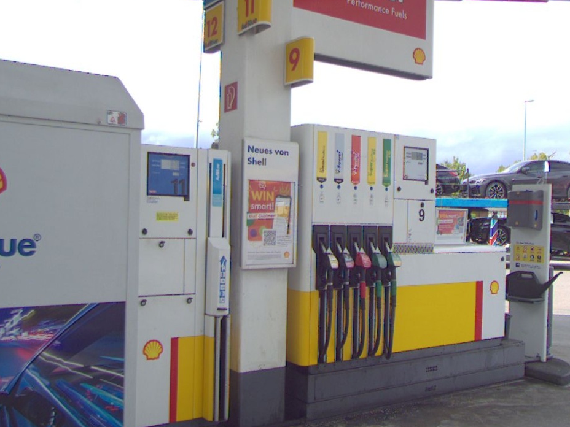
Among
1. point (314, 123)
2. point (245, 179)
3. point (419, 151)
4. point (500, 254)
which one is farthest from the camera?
point (500, 254)

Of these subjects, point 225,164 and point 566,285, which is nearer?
point 225,164

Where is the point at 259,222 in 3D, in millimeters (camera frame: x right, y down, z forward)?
(-183, 61, 4246)

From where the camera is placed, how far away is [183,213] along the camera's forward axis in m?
3.91

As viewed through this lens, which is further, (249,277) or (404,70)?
(404,70)

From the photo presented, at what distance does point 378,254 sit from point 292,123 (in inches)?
46.8

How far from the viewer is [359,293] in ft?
15.2

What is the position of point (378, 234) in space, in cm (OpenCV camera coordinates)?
(74, 17, 485)

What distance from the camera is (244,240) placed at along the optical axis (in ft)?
13.7

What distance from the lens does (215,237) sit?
4.04 meters

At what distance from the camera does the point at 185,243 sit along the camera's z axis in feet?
12.9

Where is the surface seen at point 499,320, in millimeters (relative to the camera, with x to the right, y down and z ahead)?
(2026, 975, 5768)

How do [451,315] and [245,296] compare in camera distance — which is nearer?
[245,296]

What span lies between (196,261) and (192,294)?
0.68ft

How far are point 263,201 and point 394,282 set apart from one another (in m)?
1.39

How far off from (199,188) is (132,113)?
0.68 meters

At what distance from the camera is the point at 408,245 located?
16.8ft

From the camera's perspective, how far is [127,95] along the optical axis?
360cm

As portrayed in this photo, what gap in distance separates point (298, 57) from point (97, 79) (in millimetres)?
1390

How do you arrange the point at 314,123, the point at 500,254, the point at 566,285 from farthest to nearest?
1. the point at 566,285
2. the point at 500,254
3. the point at 314,123

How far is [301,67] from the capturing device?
4.21m

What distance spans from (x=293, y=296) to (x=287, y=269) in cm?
20

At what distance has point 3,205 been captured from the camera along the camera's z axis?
10.4ft
